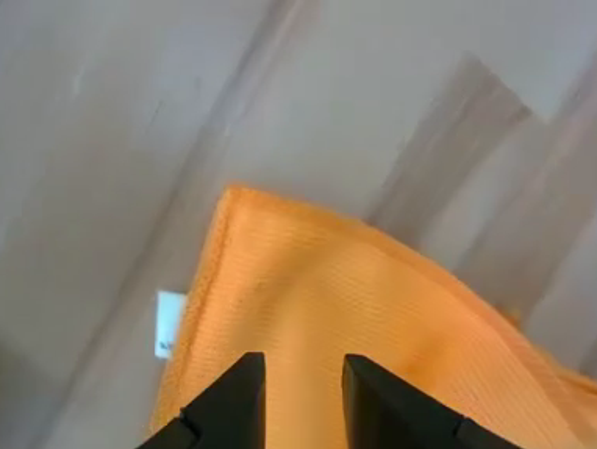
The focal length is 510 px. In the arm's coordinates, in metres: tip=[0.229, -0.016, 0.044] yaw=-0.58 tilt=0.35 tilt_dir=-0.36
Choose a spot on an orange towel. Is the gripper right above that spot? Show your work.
Orange towel: pixel (311, 291)
Where the gripper would land: (249, 317)
Offset right in the picture ≈ 0.019 m
Offset up in the picture ≈ 0.005 m
Picture right, in the arm's axes = (cos(yaw), sin(yaw)) = (cos(-0.58), sin(-0.58)) = (0.836, -0.548)
Picture up, in the arm's axes = (-sin(yaw), cos(yaw)) = (0.548, 0.836)
Move = offset right * picture right + offset up * picture up = 0.019 * (0.836, -0.548) + 0.005 * (0.548, 0.836) = (0.019, -0.006) m
New position = tip + move = (0.229, -0.016) + (0.019, -0.006) = (0.248, -0.022) m
Length of the move = sqrt(0.019^2 + (-0.006)^2) = 0.01992 m
Lined up (within 0.02 m)? 0.01992 < 0.02, so yes
